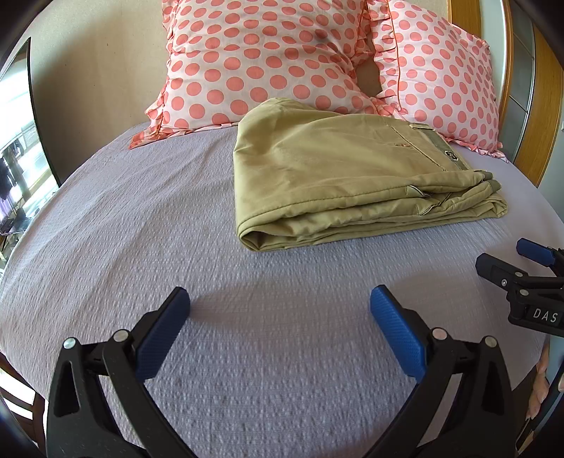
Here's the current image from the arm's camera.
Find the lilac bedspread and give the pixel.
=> (x=141, y=218)
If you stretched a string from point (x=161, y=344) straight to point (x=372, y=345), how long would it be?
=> Roughly 9.8 cm in a straight line.
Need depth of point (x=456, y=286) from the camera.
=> Estimated at 11.1 cm.
